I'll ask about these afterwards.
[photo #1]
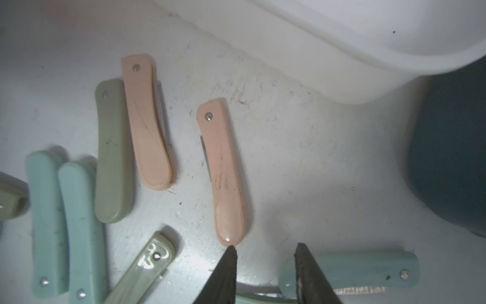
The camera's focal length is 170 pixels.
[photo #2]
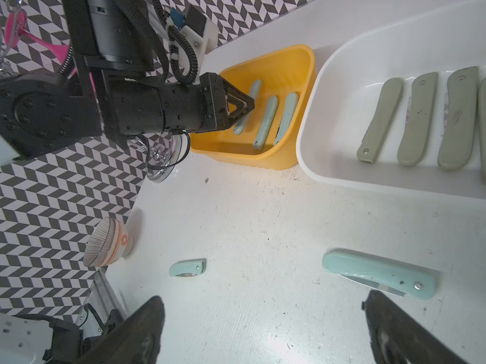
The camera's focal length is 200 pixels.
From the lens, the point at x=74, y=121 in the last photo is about 8.5 inches away.
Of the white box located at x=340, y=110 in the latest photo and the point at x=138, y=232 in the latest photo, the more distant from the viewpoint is the point at x=138, y=232 in the latest photo.
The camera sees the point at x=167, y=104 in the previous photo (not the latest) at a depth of 5.5 inches.
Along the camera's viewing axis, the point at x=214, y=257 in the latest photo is 13.9 inches out.
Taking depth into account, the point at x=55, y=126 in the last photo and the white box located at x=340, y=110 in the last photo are 13.3 inches apart.
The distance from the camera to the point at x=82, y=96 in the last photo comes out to 8.4 inches.
